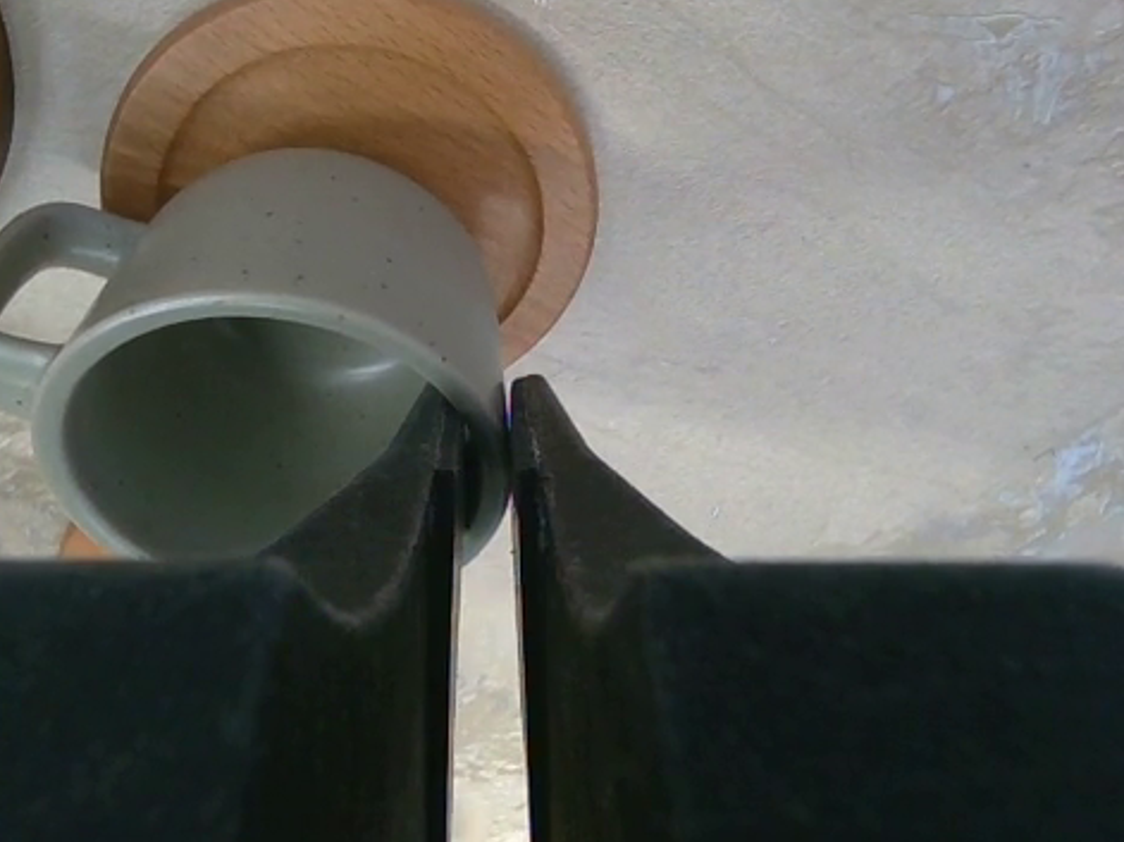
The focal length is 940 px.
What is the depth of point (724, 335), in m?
0.200
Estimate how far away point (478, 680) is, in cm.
26.4
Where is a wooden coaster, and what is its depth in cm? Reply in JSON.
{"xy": [392, 70], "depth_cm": 15.6}
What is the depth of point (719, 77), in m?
0.168
